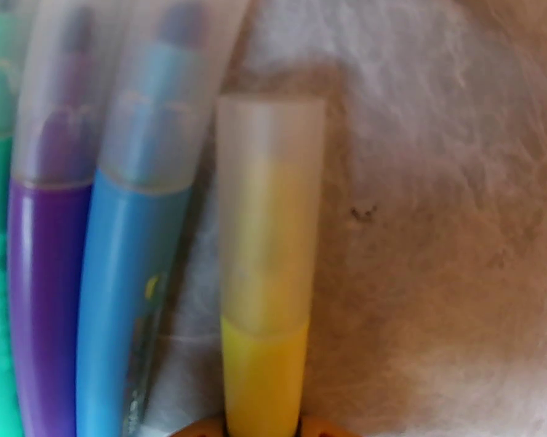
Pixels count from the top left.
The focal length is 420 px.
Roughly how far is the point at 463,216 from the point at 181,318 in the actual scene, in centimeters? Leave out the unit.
5.7

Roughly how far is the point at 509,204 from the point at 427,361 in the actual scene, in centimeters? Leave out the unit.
3.8

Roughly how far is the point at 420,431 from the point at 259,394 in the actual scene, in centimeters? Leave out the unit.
5.3

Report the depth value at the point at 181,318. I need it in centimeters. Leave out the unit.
7.8

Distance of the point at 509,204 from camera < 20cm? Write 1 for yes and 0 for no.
1

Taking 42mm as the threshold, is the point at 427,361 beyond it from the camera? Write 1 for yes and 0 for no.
1

